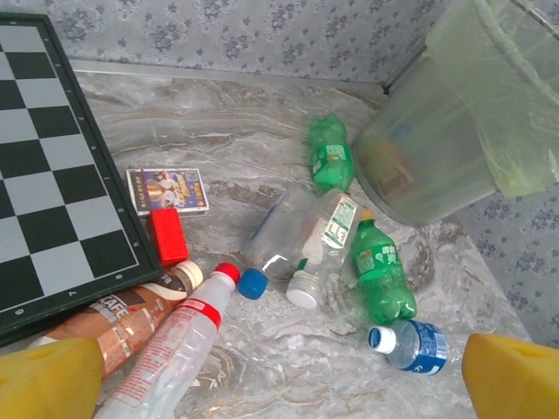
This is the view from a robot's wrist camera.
### Would cropping away the right half of the photo leave the part of the small card box at (167, 190) in it?
Yes.

### For the longest reach from an image edge to the small card box at (167, 190), should the arm enter from the left or right edge?
Right.

